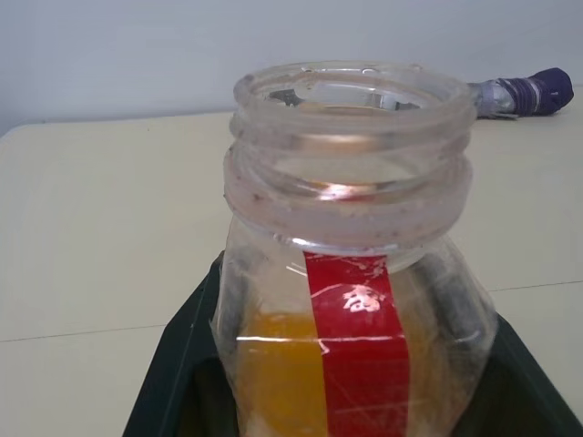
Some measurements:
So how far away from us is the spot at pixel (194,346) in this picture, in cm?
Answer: roughly 6.3 centimetres
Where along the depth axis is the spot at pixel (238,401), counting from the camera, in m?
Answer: roughly 0.065 metres
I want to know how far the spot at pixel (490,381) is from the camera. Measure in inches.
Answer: roughly 2.6 inches
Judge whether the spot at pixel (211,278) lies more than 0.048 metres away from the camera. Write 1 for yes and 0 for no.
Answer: 1
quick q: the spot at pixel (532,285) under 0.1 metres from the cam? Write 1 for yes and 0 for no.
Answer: 0
